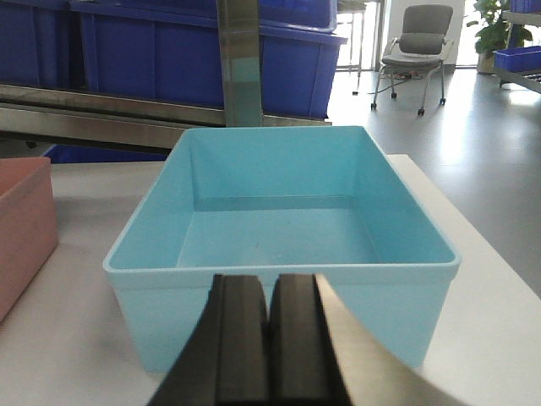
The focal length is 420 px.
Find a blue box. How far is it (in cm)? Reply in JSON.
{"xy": [267, 203], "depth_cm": 58.0}
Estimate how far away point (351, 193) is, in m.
0.590
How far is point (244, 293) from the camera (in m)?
0.099
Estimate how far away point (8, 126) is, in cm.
72.9
